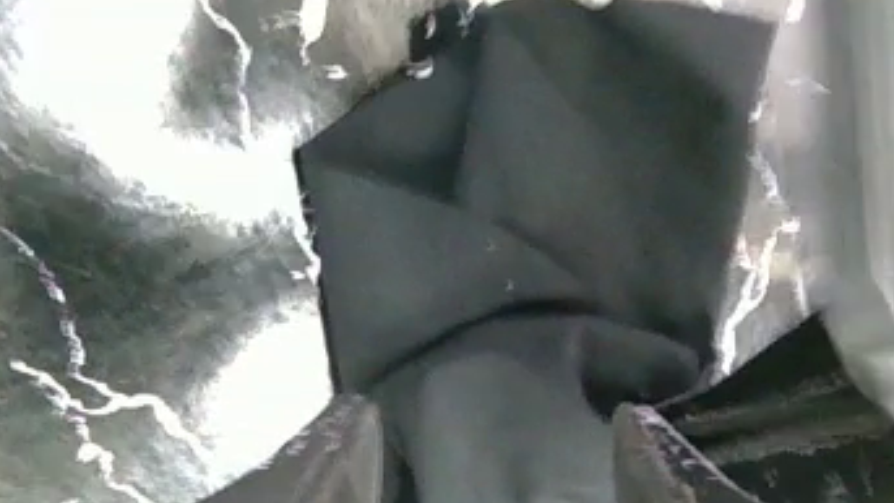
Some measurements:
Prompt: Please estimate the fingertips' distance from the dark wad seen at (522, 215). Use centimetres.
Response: 6.4 centimetres

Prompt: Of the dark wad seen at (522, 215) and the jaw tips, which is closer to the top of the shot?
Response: the dark wad seen at (522, 215)

